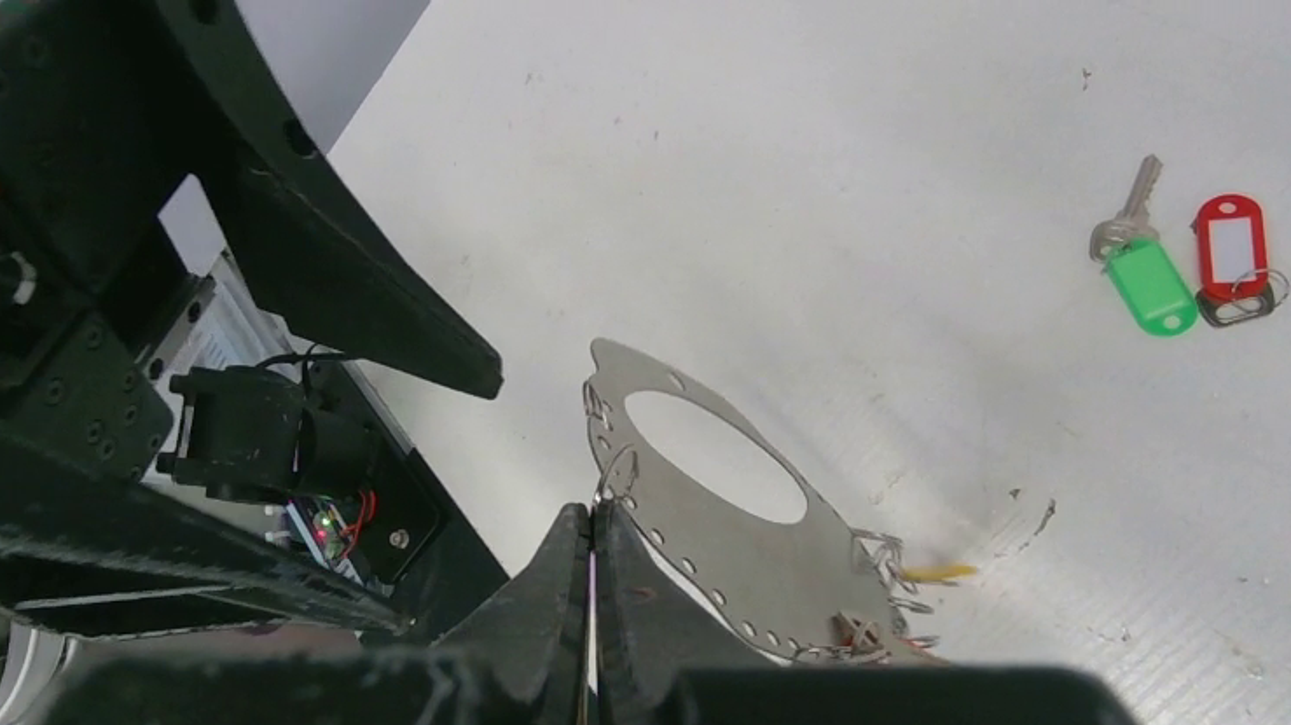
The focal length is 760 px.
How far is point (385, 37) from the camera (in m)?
0.696
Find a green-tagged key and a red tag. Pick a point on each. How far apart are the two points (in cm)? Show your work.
Green-tagged key: at (1141, 269), depth ≈ 33.3 cm
Red tag: at (1228, 219), depth ≈ 32.1 cm
Difference across the image ≈ 3.5 cm
Depth difference = 33.3 - 32.1 = 1.2 cm
Distance = sqrt(difference across the image^2 + depth difference^2) = sqrt(3.5^2 + 1.2^2) = 3.7 cm
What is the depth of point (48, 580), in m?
0.159
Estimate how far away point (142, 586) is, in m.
0.166
